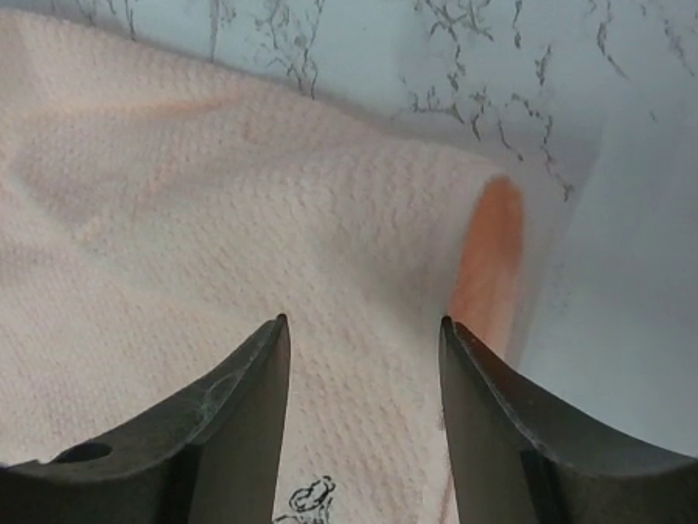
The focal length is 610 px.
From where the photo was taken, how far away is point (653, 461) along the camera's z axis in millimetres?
68

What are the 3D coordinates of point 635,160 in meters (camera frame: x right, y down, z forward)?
(0.073, -0.026, 0.150)

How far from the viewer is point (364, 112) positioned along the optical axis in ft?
0.616

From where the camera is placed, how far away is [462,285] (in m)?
0.166

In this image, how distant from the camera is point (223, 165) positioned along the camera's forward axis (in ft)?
0.624

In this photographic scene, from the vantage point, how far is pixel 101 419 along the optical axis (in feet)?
0.929

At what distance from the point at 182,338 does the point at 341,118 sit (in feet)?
0.373

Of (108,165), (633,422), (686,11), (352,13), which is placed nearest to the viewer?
(686,11)

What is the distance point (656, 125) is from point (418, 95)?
65 mm

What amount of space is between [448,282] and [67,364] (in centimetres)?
21.7

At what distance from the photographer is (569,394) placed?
17.0 cm

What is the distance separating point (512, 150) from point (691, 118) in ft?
0.146

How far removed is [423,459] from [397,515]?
0.026m

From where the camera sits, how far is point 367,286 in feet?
0.534

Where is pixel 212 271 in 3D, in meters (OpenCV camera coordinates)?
(-0.043, 0.003, 0.192)

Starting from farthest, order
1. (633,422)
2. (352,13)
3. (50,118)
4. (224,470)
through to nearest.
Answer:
1. (50,118)
2. (352,13)
3. (633,422)
4. (224,470)

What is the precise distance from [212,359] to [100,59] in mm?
121

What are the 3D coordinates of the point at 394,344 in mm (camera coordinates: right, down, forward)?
(13, 24, 175)

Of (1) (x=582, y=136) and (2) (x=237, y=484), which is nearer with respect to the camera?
(2) (x=237, y=484)

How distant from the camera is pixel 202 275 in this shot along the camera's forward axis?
0.195 m

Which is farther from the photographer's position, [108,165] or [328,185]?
[108,165]

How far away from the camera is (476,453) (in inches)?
3.91

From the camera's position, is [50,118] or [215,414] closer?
[215,414]
